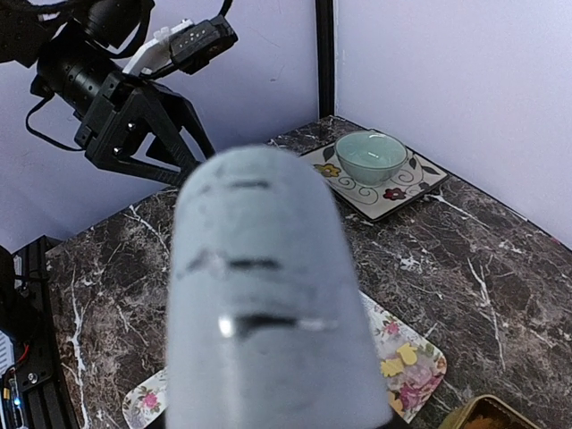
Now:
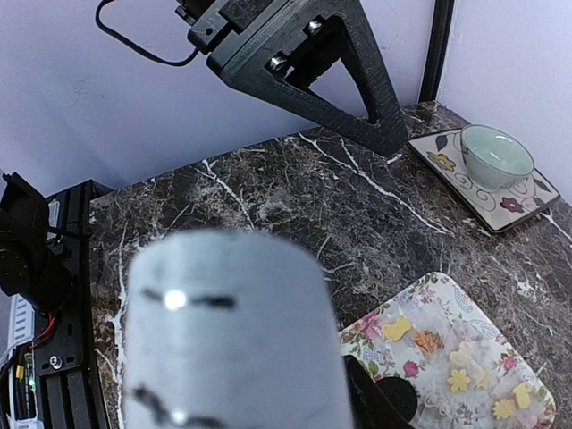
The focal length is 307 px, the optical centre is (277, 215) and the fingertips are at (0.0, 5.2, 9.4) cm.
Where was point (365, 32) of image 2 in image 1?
[163, 122]
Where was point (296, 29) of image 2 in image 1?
[120, 128]
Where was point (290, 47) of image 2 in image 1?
[122, 140]
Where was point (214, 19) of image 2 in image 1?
[85, 129]
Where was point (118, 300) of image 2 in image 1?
[74, 324]
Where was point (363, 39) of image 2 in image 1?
[163, 126]
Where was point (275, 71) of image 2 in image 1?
[118, 155]
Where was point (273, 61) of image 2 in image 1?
[114, 150]
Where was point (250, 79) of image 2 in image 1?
[107, 162]
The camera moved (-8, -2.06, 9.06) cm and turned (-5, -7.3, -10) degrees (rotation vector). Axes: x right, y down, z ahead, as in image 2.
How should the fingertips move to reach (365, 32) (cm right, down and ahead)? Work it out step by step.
Same point in image 1: (163, 122)
Lens distortion: too large to triangulate
Depth ≈ 10.7 cm
Right of the camera ≈ 3.6 cm
Down from the camera ≈ -7.5 cm
From the fingertips = (right, down, depth) - fingertips = (3.6, -7.5, 10.7) - (0.0, 5.2, 9.4) = (3.6, -12.7, 1.3) cm
If I closed now, would that point be between the fingertips? no
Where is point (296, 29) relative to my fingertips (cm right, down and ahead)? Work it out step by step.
Same point in image 1: (120, 128)
Lens distortion: too large to triangulate
Depth ≈ 10.6 cm
Right of the camera ≈ 0.7 cm
Down from the camera ≈ -7.4 cm
From the fingertips = (right, down, depth) - fingertips = (0.7, -7.4, 10.6) - (0.0, 5.2, 9.4) = (0.7, -12.6, 1.2) cm
If I closed now, would that point be between the fingertips? no
